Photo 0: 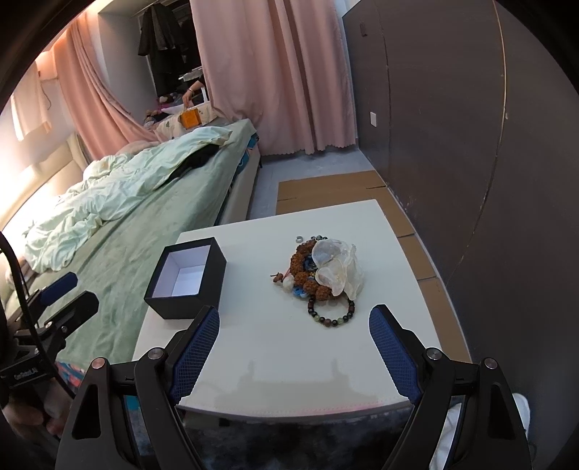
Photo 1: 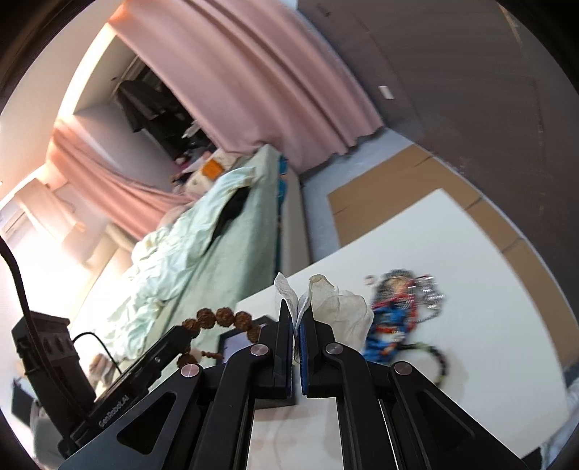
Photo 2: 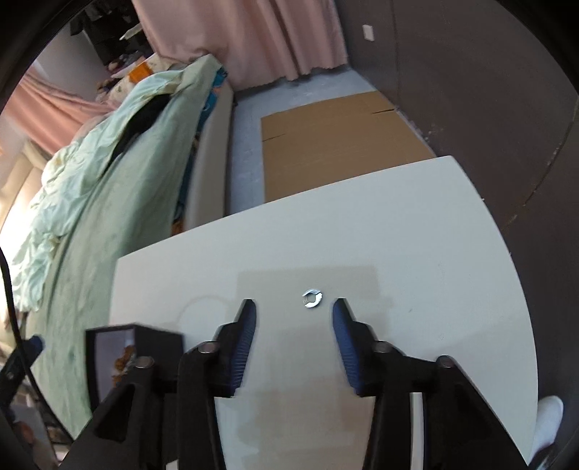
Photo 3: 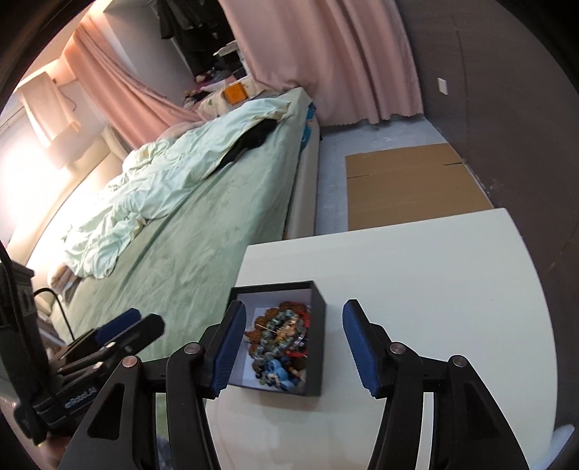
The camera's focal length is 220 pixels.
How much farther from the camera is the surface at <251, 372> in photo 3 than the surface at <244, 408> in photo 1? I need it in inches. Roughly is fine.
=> 7 inches
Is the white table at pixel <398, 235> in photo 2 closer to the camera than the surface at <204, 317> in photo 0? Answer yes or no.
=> No
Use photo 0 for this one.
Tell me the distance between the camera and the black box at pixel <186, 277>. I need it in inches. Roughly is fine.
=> 15 inches
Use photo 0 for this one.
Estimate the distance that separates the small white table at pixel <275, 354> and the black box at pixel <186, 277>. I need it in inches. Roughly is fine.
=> 9 inches
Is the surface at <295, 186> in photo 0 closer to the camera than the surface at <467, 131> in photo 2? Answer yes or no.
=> No
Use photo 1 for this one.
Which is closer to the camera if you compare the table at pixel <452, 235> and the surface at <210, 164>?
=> The table at pixel <452, 235>
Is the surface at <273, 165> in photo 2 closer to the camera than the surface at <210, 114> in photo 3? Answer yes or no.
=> Yes
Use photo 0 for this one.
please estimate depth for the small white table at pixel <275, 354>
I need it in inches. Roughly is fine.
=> 10 inches
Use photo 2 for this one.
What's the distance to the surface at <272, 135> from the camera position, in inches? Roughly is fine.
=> 39 inches
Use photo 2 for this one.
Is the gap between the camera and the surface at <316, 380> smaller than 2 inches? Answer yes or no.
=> No
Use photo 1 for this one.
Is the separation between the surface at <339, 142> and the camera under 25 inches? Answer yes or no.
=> No
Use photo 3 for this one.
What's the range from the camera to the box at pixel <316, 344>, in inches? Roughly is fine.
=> 8 inches
